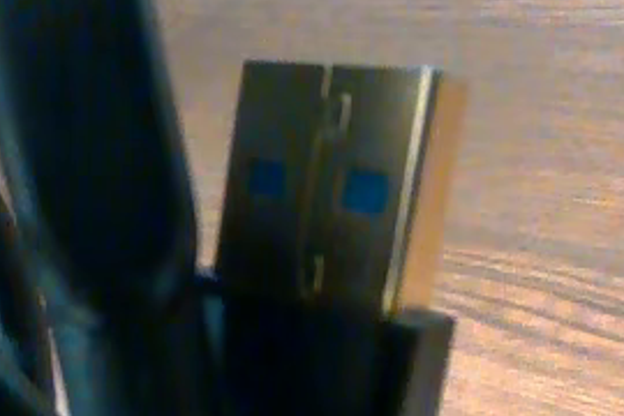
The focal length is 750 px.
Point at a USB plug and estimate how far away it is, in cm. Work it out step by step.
Position in the image: (347, 130)
Endpoints: (323, 301), (356, 67)
Size in pixels = √((356 - 323)² + (301 - 67)²) = 236 px
Physical size ≈ 2.9 cm
Depth = focal length × physical size / size in pixels = 750 × 2.9 / 236 = 9.2 cm
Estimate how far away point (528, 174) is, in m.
0.37
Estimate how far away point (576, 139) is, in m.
0.36
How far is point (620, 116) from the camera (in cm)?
35.2
